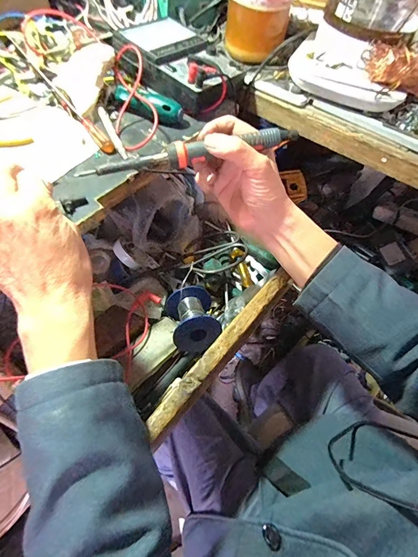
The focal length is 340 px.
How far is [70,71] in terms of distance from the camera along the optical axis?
0.449 metres

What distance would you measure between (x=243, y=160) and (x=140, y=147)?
0.494 feet

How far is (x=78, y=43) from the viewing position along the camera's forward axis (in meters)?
0.495

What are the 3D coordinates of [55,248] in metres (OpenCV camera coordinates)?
(-0.127, -0.024, 0.281)

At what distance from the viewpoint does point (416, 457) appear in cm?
46.3

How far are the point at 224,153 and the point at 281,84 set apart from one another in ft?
0.812

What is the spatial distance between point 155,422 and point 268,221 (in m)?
0.246

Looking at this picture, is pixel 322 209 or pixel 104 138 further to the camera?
pixel 322 209

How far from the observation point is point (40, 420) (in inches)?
10.27

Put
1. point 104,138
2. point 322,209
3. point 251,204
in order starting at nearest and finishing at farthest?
point 251,204 < point 104,138 < point 322,209

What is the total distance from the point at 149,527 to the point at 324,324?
0.268m

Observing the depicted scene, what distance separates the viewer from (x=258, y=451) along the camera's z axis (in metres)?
0.564

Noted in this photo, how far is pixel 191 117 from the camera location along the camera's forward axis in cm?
47.1

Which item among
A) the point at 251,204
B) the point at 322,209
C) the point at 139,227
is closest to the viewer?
the point at 251,204

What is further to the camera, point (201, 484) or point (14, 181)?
point (201, 484)

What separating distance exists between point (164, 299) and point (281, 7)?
455 mm

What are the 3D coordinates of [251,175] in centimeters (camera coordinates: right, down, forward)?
(4.4, -10.5, 34.9)

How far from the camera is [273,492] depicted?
446mm

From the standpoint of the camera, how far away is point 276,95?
50.0cm

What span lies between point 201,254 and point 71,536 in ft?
1.238

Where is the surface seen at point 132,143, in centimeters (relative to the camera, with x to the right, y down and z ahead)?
(-9.9, -17.6, 44.3)

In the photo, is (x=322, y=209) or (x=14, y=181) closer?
(x=14, y=181)

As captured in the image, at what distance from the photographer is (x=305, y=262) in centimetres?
38.8
